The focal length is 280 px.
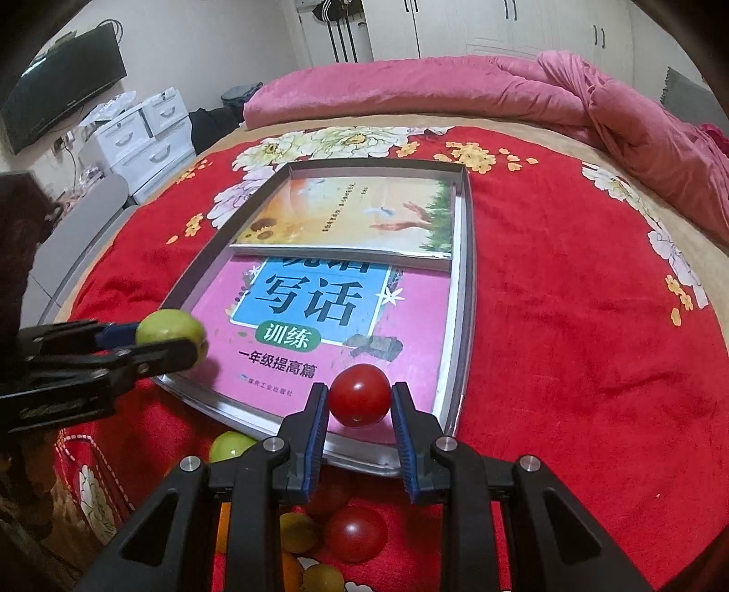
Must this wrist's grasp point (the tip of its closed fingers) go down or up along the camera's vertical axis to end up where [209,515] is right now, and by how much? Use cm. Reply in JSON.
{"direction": "down", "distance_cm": 1.9}

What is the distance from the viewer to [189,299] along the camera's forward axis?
0.217 meters

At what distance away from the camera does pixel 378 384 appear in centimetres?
11.4

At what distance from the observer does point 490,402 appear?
14.3 centimetres

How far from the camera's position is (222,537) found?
0.099 metres

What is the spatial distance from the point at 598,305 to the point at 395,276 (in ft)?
0.552

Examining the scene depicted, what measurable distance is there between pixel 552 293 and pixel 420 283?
10.5cm

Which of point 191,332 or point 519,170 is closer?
point 191,332

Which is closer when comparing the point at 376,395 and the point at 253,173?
the point at 376,395

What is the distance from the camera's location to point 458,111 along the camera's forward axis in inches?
18.88

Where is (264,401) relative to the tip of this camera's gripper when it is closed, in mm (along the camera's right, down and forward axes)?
(-62, 16, 35)

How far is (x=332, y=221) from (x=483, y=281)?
148 mm

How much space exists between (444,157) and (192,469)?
1.296 ft

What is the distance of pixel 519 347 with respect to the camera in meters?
0.159

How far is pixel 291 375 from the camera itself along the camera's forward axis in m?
0.173

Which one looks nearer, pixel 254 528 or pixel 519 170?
pixel 254 528

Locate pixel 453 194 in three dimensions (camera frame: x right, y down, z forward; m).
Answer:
(0.096, -0.130, 0.260)

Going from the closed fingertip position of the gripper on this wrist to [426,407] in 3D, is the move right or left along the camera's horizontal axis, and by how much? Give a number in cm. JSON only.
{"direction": "right", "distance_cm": 3.6}

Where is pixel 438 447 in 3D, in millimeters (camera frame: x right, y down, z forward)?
(23, 39, 76)

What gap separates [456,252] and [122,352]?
22.8 centimetres

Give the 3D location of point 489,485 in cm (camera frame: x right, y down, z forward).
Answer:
(3.7, 4.8, 6.3)

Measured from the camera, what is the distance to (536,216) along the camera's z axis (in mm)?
224

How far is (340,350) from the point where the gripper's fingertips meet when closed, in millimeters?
55

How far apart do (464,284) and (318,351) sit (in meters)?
0.110

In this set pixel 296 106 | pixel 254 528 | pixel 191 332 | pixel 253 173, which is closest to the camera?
pixel 254 528

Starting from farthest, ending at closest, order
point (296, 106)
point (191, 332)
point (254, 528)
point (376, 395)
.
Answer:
point (296, 106) > point (191, 332) > point (376, 395) > point (254, 528)

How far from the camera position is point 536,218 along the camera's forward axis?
0.730 ft
